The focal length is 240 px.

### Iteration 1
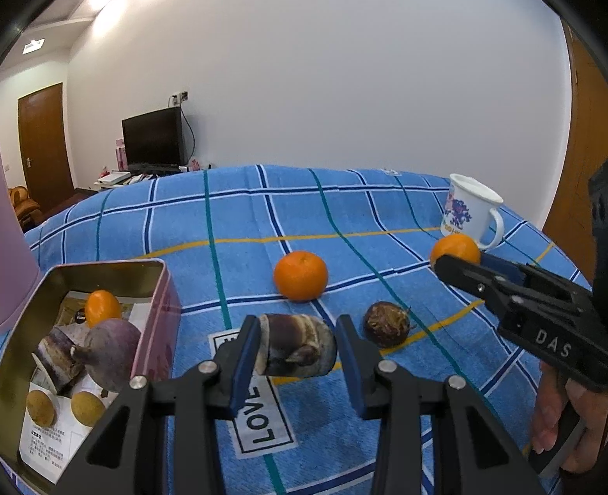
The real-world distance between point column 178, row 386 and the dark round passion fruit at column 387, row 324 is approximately 148mm.
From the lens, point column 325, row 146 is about 1236mm away.
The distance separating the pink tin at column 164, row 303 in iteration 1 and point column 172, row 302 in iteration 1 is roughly 18mm.

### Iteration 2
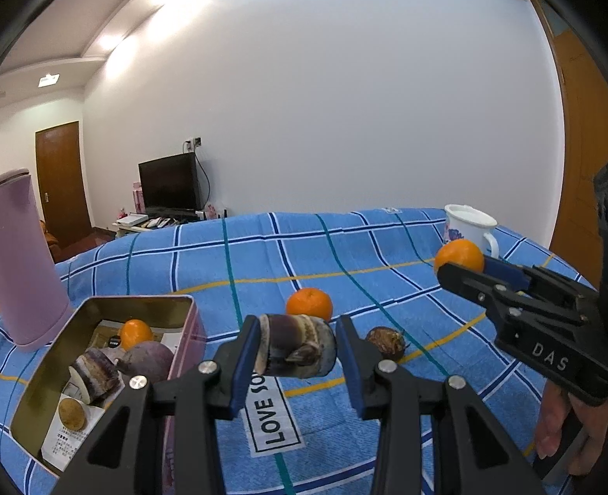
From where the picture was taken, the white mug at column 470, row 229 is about 300mm away.
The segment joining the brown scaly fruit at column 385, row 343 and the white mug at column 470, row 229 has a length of 244mm.
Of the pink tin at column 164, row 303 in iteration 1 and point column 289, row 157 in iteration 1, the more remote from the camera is point column 289, row 157 in iteration 1.
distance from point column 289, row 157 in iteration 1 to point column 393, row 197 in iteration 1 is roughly 1099mm
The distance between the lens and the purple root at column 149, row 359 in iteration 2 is 129mm.
